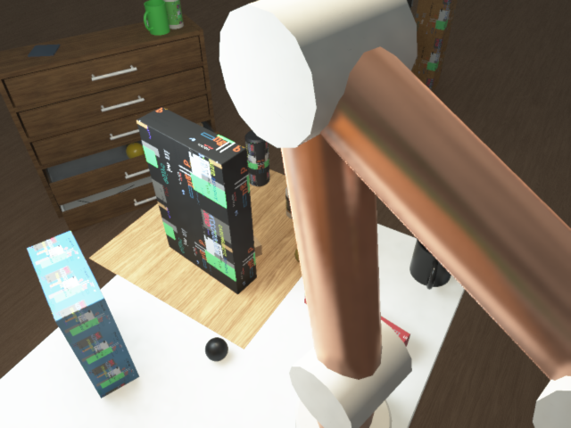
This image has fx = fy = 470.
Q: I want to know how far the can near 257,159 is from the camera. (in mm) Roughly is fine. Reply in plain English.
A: It's 1081mm away.
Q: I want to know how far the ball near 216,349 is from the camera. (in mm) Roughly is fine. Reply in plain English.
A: It's 775mm away.
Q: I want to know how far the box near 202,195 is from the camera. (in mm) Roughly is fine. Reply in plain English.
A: It's 780mm away.
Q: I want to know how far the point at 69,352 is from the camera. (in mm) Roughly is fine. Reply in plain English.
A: It's 814mm away.
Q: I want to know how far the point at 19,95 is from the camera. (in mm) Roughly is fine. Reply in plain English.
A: It's 1639mm away.
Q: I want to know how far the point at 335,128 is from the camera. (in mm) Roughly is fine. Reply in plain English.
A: It's 349mm away.
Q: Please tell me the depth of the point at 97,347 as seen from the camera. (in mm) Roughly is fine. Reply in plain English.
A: It's roughly 680mm from the lens.
